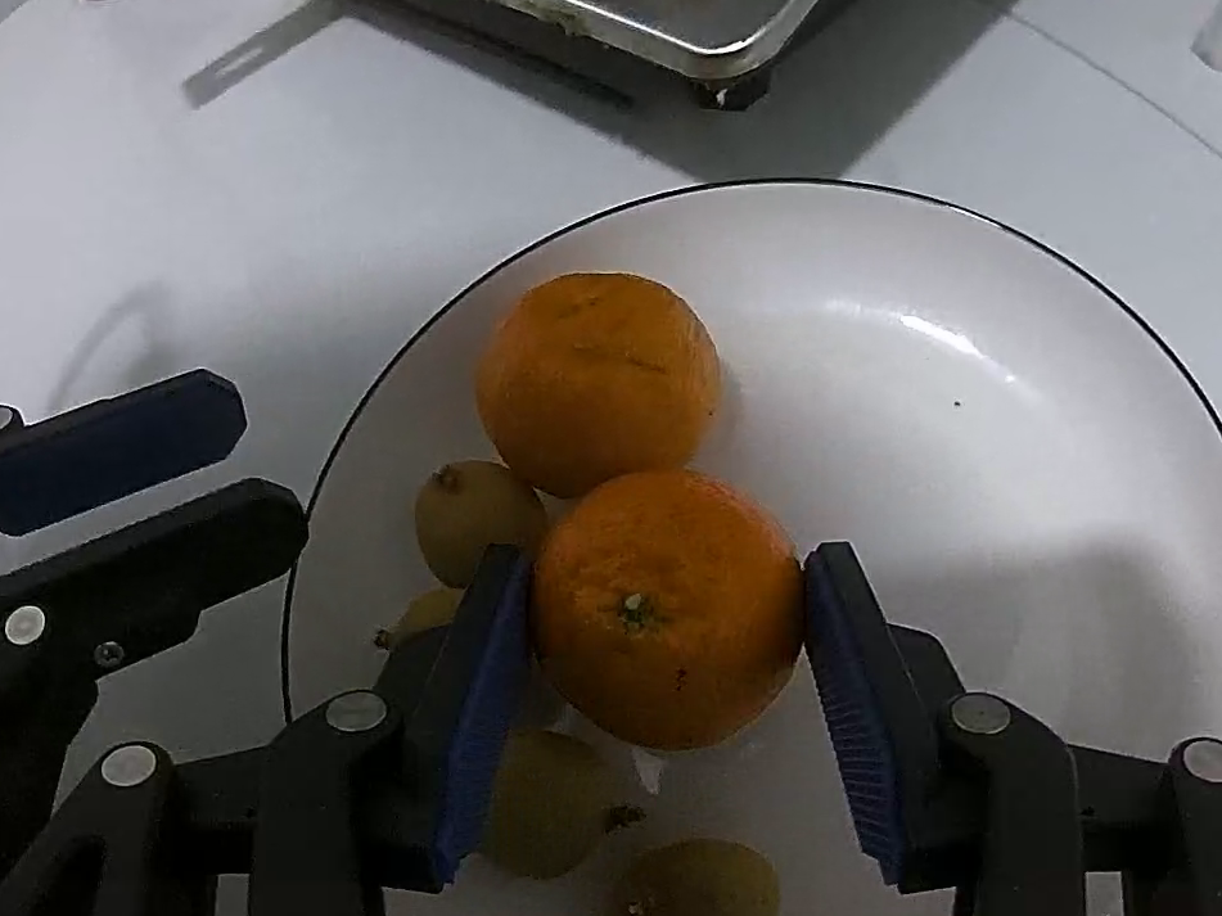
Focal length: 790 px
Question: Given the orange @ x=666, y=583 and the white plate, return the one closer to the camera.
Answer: orange

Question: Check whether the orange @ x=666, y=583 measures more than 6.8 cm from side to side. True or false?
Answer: False.

